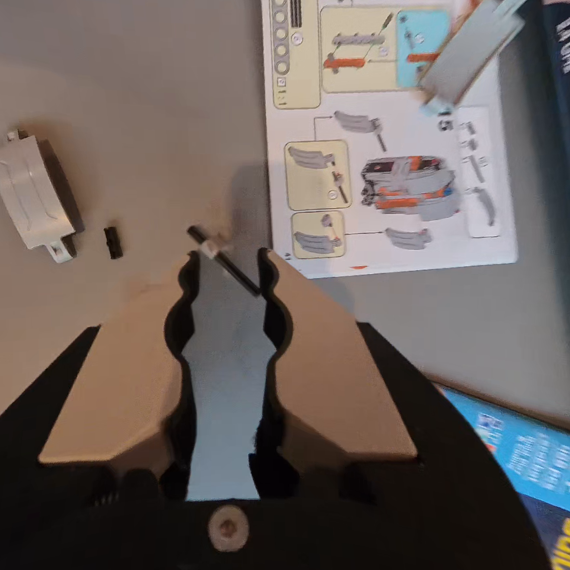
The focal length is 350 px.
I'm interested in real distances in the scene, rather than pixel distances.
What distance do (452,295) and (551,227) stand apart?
0.065 meters

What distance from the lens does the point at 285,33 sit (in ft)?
0.595

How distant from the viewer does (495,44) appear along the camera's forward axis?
20.2cm

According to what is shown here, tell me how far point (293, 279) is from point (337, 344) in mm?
32

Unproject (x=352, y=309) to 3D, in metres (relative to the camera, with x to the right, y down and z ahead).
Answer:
(0.033, 0.013, 0.189)

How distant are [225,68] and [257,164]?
54 millimetres

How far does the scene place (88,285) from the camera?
0.165 meters

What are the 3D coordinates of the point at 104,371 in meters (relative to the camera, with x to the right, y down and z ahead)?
(-0.042, 0.020, 0.075)

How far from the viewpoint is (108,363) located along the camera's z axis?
0.253 ft

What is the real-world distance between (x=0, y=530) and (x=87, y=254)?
14.3 cm

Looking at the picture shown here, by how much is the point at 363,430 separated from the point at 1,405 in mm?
181

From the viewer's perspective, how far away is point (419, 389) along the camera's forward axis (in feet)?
0.266

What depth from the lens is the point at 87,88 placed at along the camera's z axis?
0.169 metres

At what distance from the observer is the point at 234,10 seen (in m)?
0.184

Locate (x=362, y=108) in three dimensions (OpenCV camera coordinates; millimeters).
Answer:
(38, -92, 192)

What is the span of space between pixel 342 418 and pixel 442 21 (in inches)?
8.60

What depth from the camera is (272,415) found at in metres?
0.074

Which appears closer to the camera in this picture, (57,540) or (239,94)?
(57,540)

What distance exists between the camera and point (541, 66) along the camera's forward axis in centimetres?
21.2
